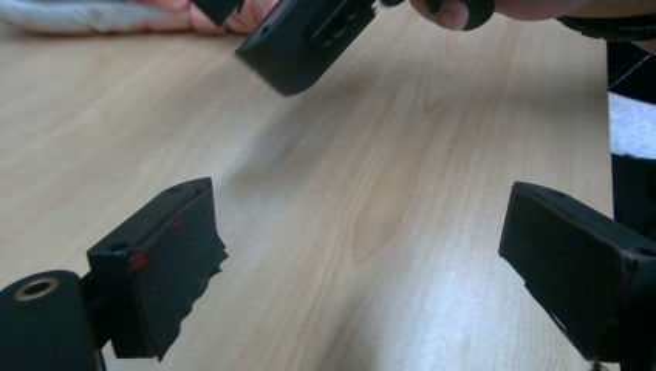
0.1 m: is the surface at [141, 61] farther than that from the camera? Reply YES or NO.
YES
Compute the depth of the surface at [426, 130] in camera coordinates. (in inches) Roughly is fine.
9
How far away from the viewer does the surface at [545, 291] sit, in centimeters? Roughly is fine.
8
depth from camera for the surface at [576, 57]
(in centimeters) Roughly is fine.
30
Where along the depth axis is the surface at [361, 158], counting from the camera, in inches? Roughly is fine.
8
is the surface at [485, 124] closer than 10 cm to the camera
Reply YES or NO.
NO
